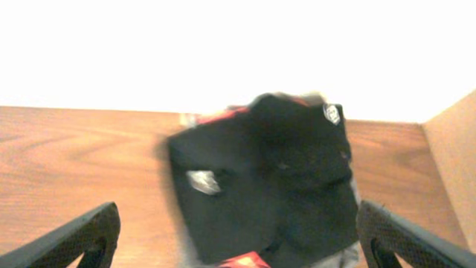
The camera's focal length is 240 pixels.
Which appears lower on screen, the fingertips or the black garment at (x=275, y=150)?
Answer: The fingertips
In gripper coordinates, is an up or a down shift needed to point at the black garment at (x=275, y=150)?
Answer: Down
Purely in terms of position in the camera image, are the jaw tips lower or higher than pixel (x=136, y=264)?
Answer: Higher
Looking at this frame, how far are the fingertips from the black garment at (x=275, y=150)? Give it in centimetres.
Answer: Around 21.7cm
